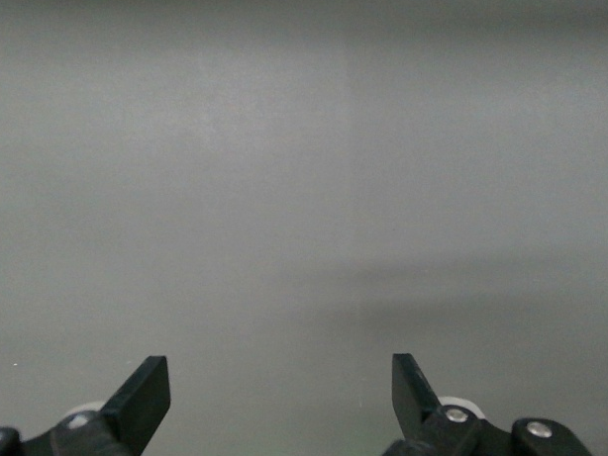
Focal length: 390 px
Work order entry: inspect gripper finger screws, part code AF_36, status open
<question>How far away does the point at (581, 219) sit from the point where this was shot (m)? Just the number.</question>
<answer>0.584</answer>
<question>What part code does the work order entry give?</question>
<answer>The part code in the entry is AF_36.</answer>
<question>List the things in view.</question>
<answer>Two gripper fingers, a plain grey surface</answer>
<question>please estimate depth for the table located at (281, 389)
Give it in m. Just the number.</question>
<answer>0.632</answer>
<question>Report the point-to-point distance between the point at (369, 90) and the point at (581, 219). Give it in m. Just the number.</question>
<answer>0.382</answer>
<question>How far would I have to move to get from the point at (58, 287) to the table located at (281, 389) in a straight line (m)? Just the number.</question>
<answer>0.396</answer>
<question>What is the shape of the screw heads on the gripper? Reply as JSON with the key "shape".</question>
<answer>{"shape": "round"}</answer>
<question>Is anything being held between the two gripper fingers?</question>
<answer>No, nothing</answer>
